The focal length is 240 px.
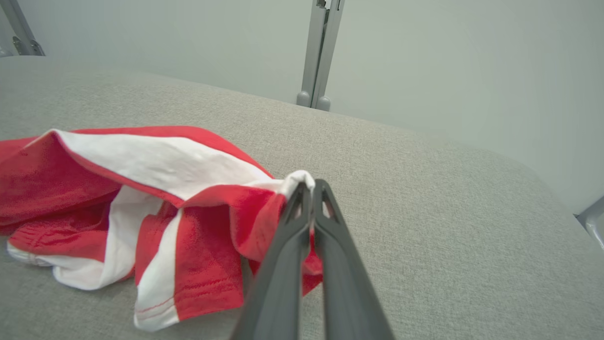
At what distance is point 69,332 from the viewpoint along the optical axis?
0.153 metres

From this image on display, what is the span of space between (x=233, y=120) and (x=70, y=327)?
0.262 metres

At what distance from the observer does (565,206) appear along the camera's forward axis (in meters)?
0.334

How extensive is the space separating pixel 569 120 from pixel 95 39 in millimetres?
1405

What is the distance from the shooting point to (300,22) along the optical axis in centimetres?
62.4

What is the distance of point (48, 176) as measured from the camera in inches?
6.13

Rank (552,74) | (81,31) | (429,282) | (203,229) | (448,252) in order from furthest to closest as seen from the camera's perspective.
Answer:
1. (81,31)
2. (552,74)
3. (448,252)
4. (429,282)
5. (203,229)

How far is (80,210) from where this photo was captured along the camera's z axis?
17.8 cm

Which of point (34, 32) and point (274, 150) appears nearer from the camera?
point (274, 150)

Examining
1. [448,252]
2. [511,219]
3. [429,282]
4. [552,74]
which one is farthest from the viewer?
[552,74]

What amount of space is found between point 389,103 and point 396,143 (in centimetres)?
38.4

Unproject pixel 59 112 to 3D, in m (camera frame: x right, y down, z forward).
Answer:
(-0.311, -0.073, 0.303)

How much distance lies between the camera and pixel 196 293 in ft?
0.451

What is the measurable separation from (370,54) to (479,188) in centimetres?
45.8

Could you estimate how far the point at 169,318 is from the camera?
0.131m

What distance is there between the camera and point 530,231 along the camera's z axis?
274 millimetres

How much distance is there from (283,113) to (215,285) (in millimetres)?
295

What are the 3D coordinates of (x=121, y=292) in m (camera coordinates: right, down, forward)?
(-0.129, 0.087, 0.172)

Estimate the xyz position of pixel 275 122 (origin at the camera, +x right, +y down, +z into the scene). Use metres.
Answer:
(-0.038, -0.069, 0.358)

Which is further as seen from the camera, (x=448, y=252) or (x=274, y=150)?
(x=274, y=150)

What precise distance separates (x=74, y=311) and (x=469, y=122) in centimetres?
84.7

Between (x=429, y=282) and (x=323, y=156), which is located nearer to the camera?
(x=429, y=282)

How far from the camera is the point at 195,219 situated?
5.43 inches
